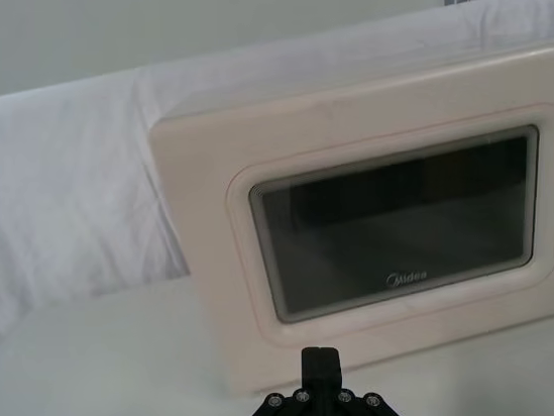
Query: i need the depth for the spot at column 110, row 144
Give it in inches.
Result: 23.9 inches.
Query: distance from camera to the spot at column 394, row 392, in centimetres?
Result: 33.3 centimetres.
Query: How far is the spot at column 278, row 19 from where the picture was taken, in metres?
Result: 0.814 metres.
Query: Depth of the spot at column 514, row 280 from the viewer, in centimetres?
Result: 34.0 centimetres.
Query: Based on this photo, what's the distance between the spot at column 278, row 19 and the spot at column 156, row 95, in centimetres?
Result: 35.7 centimetres.
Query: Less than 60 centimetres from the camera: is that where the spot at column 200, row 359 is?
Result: Yes.
